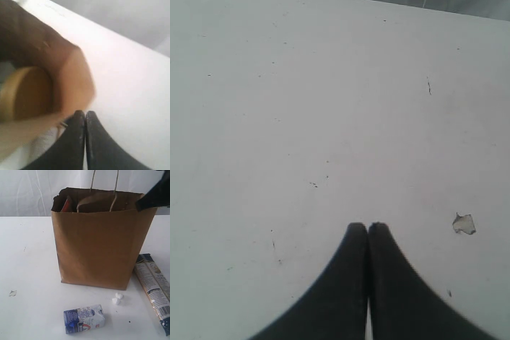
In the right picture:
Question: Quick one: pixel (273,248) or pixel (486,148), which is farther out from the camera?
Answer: pixel (486,148)

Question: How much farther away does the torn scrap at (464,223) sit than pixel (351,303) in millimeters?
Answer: 229

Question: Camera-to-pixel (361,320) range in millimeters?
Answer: 68

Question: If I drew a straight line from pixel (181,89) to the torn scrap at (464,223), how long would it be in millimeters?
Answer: 319

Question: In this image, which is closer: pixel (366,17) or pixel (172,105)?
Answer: pixel (172,105)

